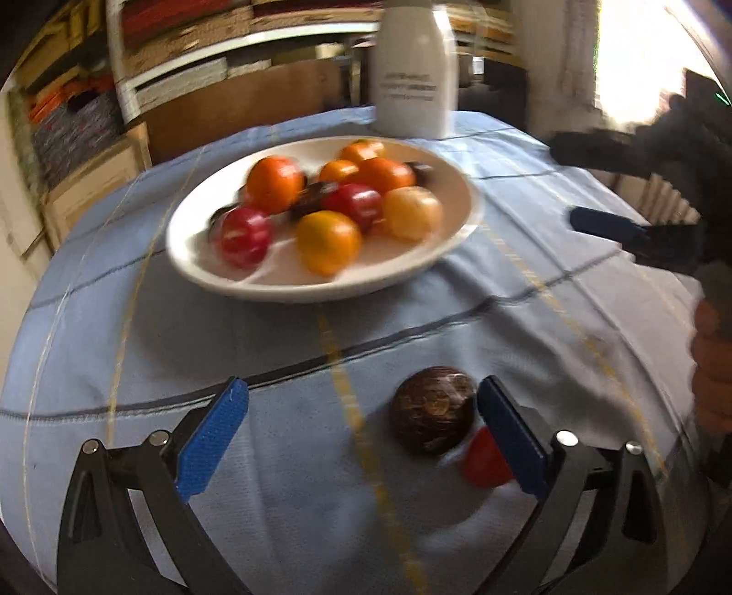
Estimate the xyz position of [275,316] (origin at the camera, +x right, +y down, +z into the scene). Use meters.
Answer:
(-0.054, 0.009, 0.169)

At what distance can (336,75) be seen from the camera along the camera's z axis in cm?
88.0

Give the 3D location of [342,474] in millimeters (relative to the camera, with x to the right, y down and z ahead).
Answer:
(-9, 78, 109)

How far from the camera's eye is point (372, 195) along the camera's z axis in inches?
7.25

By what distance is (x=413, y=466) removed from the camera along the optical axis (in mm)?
109

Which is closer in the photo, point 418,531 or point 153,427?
point 418,531

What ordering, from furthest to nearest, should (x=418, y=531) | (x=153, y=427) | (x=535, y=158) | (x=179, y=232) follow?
1. (x=535, y=158)
2. (x=179, y=232)
3. (x=153, y=427)
4. (x=418, y=531)

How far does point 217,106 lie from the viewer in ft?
2.628

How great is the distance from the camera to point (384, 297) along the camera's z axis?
176mm

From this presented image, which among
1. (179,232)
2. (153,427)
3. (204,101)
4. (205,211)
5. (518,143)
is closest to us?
(153,427)

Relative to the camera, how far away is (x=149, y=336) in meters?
0.162

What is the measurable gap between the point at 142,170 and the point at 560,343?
4.205 ft

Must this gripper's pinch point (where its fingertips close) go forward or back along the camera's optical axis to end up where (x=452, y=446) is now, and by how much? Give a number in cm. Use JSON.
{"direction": "back", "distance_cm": 2.6}

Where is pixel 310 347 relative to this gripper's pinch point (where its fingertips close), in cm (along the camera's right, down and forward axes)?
(-2.9, -0.9, 2.4)

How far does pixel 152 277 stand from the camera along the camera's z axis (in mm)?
204

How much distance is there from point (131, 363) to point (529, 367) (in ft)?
0.847

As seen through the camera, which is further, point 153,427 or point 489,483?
point 153,427

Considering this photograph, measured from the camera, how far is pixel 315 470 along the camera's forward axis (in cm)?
11.0

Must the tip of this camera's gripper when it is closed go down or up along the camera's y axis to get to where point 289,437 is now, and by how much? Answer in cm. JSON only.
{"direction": "down", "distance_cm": 3.1}

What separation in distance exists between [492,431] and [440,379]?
0.110 feet

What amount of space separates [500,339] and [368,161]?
164mm

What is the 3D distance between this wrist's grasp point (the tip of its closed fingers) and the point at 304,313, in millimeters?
59

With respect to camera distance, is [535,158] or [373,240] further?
[535,158]

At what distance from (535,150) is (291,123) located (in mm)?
481

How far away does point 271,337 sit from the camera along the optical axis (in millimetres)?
159

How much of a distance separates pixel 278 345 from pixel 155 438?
0.097m

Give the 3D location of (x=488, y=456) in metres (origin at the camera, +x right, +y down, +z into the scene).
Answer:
(0.050, 0.062, 0.092)
